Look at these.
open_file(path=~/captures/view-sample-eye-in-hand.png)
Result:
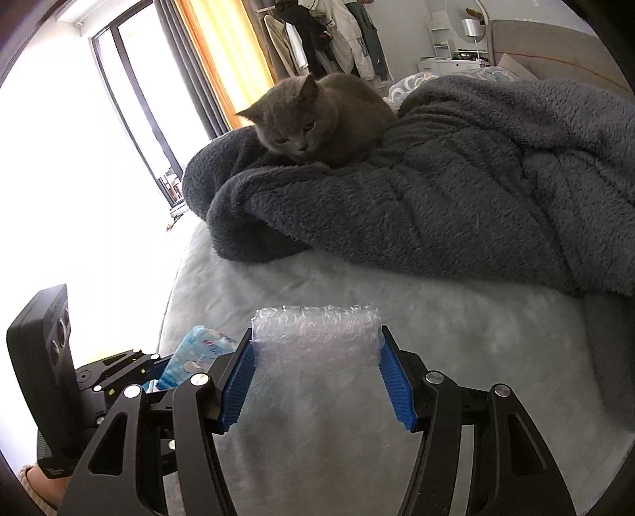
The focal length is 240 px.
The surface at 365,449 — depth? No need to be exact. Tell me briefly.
It's 14 cm away.

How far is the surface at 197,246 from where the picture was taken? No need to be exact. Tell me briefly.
Roughly 45 cm.

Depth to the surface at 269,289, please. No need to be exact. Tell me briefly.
Estimated at 30 cm.

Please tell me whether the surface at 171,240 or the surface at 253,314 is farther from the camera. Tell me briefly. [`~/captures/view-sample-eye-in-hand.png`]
Farther: the surface at 171,240

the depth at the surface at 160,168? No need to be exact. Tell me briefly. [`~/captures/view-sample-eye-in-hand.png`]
Its depth is about 185 cm.

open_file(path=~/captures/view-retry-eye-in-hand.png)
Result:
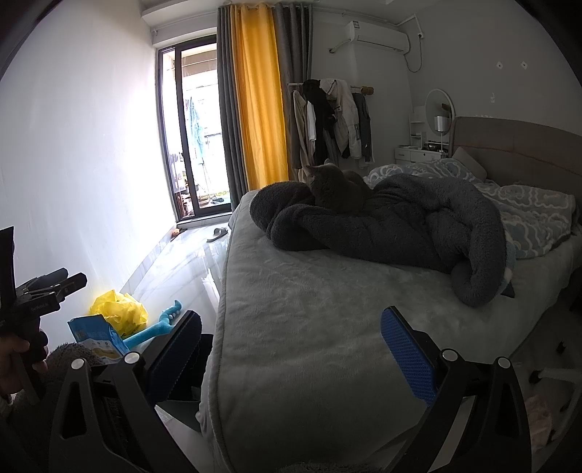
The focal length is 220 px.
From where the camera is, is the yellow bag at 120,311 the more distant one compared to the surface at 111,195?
no

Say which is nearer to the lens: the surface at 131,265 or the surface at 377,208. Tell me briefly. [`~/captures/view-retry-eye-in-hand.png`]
The surface at 377,208, by the look of it.

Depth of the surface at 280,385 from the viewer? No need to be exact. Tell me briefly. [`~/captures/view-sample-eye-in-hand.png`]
Roughly 19 cm from the viewpoint.

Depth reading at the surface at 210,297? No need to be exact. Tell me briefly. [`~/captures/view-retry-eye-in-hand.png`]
Around 116 cm.

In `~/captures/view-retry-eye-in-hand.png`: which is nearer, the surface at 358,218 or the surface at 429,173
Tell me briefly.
The surface at 358,218 is closer to the camera.

